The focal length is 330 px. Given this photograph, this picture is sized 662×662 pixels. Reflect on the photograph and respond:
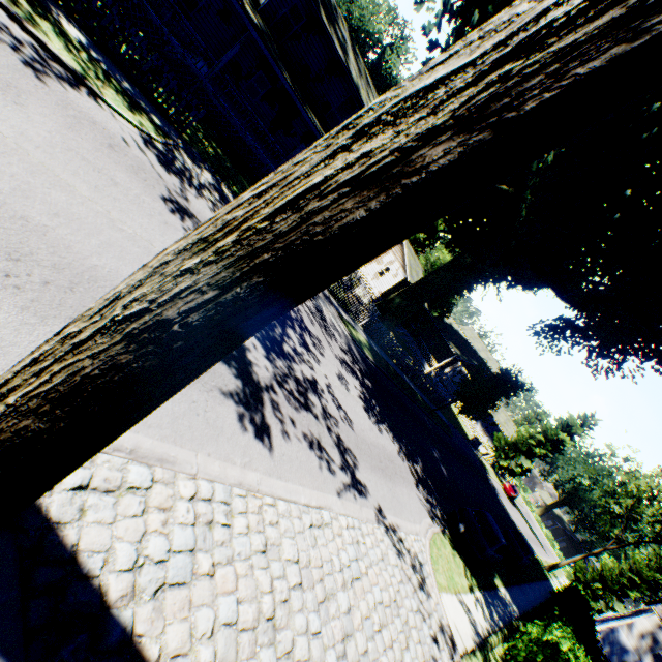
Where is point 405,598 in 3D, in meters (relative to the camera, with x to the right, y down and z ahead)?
(1.79, 6.39, 7.91)

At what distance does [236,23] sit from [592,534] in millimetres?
99142

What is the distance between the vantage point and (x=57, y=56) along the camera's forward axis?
785 cm

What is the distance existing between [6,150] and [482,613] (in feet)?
58.5

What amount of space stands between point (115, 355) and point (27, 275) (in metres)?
3.93

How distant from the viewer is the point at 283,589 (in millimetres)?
5008

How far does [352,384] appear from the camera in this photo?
13.7 m

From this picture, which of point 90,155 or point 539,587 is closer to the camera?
point 90,155

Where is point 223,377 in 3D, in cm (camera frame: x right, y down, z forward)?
(-216, 93, 667)

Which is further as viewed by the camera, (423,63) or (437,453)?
(437,453)

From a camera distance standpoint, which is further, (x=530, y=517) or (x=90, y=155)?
(x=530, y=517)

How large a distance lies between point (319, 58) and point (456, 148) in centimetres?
2583

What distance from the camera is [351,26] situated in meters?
75.3

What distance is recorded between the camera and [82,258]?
526cm

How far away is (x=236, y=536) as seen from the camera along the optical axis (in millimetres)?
4844

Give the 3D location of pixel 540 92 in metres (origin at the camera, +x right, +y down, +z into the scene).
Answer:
(0.82, -0.93, 1.29)

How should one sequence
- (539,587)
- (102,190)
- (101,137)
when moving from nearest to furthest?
(102,190)
(101,137)
(539,587)

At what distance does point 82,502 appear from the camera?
346 cm

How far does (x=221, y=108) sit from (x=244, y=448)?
18.8 m

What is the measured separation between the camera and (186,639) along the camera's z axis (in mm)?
3570

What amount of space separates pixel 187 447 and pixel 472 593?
12.8m

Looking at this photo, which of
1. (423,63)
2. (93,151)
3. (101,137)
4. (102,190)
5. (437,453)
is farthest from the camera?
(437,453)

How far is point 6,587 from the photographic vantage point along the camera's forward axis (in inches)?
105
